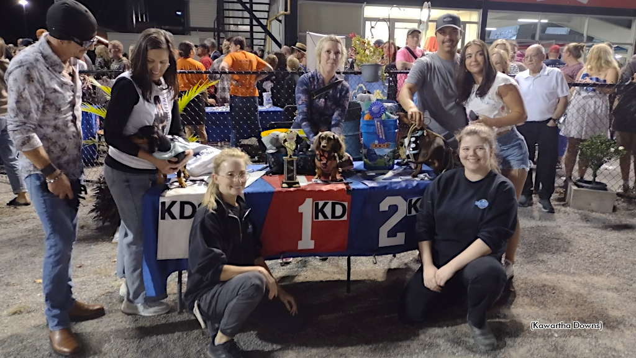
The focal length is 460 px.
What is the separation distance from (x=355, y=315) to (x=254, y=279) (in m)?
0.82

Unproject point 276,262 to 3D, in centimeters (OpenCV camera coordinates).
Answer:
(-31, 62, 343)

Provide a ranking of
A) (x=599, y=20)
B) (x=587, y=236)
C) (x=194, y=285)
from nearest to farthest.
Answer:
(x=194, y=285) → (x=587, y=236) → (x=599, y=20)

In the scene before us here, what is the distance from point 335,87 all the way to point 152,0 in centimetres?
1837

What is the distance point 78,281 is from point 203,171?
1.27 metres

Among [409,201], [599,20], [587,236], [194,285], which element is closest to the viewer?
[194,285]

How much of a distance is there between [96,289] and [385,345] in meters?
1.86

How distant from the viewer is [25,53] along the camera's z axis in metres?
1.95

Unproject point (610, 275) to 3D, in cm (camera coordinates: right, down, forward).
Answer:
(208, 69, 329)

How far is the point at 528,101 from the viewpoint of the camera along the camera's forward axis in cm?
467

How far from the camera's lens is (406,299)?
2559mm

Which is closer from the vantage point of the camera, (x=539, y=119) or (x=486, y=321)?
(x=486, y=321)

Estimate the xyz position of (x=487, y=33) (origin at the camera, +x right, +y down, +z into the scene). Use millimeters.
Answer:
(4699, -4044, 12836)

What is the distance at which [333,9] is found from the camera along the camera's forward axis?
11.6m

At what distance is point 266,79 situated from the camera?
7.41 metres

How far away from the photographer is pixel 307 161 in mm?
2688

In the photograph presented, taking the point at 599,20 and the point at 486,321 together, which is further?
the point at 599,20

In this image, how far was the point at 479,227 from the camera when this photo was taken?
2354 millimetres

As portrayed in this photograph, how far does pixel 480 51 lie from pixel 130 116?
1.95m

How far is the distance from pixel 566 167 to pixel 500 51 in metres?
1.98

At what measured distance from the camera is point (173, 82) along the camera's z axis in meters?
2.42

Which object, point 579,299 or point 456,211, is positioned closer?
point 456,211

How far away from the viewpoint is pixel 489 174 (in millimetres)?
2396
